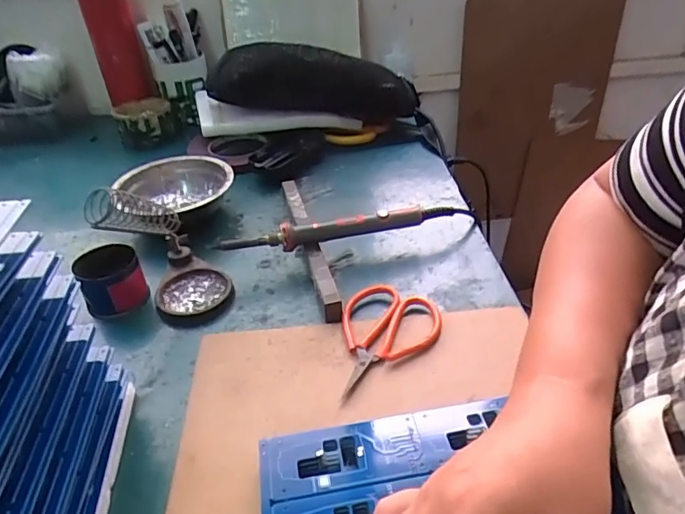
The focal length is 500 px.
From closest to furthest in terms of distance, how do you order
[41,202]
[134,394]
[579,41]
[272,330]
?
[134,394] → [272,330] → [41,202] → [579,41]

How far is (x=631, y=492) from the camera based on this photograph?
0.214 meters

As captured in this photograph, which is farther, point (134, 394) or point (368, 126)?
point (368, 126)

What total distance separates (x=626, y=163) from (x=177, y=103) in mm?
566

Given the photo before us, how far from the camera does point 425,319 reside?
406 mm

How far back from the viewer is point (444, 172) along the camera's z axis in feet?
1.910

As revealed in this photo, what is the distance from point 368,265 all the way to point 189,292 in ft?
0.547

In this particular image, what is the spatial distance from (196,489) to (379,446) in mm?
113

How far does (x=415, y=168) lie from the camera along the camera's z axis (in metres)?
0.599

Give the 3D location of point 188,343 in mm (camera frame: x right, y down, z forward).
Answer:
(-123, 70, 400)

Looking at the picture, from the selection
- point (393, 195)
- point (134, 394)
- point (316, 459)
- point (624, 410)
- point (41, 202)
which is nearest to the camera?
point (624, 410)

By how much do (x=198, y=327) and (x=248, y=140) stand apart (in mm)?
310

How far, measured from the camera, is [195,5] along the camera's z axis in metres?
0.642

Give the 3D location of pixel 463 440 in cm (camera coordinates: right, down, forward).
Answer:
(7.3, 11.1, 30.0)

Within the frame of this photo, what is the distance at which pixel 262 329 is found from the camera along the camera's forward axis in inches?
16.03

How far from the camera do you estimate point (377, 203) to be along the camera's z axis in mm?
552

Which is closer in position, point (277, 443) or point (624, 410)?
point (624, 410)

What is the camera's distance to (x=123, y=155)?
2.161 ft

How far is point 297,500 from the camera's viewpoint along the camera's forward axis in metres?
0.273

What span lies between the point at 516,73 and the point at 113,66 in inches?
23.77

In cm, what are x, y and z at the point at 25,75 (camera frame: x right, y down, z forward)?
(-43.6, -24.9, 68.5)

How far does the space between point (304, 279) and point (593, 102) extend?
60.5 cm

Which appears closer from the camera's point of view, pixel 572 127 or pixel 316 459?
pixel 316 459
